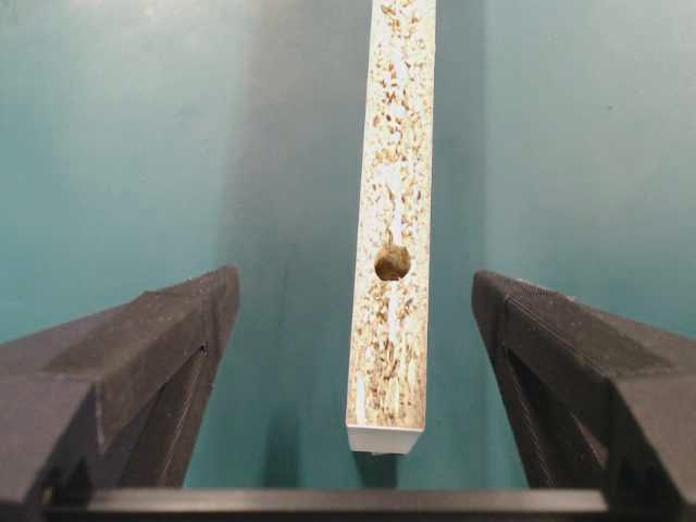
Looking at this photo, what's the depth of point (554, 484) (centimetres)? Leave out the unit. 11.7
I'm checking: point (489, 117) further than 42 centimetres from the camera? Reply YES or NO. NO.
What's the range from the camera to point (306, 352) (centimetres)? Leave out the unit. 18.3
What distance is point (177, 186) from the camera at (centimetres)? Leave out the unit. 20.1
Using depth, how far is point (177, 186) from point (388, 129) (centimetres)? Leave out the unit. 7.7
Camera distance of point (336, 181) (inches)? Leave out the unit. 7.9
